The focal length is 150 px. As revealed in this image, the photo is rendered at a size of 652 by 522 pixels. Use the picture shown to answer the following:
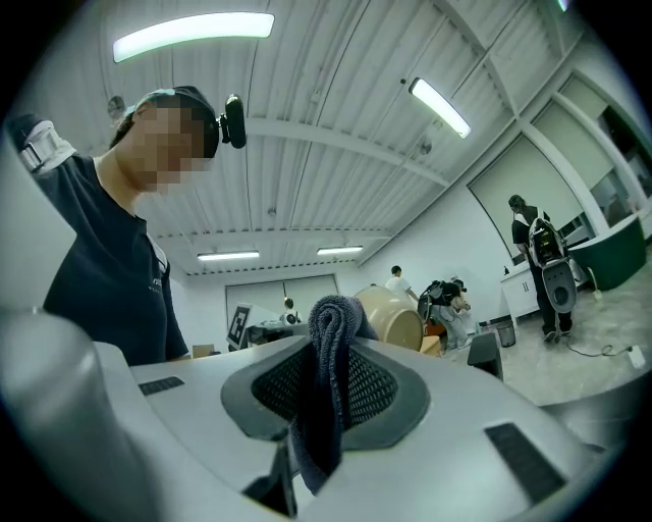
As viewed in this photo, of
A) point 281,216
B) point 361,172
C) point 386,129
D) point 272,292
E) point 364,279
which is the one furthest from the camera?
point 364,279

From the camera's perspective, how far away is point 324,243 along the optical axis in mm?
3951

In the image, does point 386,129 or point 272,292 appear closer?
point 386,129

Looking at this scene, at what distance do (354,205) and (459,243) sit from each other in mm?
2319

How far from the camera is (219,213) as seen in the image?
85.52 inches

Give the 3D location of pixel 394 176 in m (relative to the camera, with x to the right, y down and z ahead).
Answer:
(1.169, -1.448, 2.343)

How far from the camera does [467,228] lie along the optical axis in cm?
239.1

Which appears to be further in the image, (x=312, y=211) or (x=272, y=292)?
(x=272, y=292)

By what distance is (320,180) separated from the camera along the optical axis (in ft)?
7.083

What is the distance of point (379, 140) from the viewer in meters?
1.678

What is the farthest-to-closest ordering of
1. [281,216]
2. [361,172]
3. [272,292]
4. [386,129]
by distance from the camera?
1. [272,292]
2. [281,216]
3. [361,172]
4. [386,129]

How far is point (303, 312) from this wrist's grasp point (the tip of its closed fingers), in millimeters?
4717

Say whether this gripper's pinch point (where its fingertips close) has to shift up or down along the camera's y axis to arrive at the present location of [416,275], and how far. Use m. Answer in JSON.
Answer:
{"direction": "down", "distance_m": 0.333}

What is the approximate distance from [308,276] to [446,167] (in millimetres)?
4584

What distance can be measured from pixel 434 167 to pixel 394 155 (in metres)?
1.148

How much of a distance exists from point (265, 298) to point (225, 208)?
113.91 inches

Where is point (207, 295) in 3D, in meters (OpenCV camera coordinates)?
(-3.314, 0.958, 3.570)

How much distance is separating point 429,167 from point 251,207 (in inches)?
125.19

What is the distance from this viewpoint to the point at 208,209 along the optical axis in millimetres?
2014

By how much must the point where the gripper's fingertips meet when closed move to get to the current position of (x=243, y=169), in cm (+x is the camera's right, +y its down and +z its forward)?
(-106.5, -122.5, 156.6)

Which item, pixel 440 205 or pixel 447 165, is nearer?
pixel 447 165

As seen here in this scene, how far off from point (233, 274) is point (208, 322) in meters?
1.511

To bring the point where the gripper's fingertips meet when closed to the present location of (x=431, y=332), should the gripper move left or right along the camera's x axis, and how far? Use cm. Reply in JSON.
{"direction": "right", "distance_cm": 215.5}

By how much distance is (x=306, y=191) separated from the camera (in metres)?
2.279

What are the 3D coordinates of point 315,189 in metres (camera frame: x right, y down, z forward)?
(-0.186, -1.125, 2.285)

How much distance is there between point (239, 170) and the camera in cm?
166.7

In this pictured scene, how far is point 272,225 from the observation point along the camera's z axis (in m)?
2.838
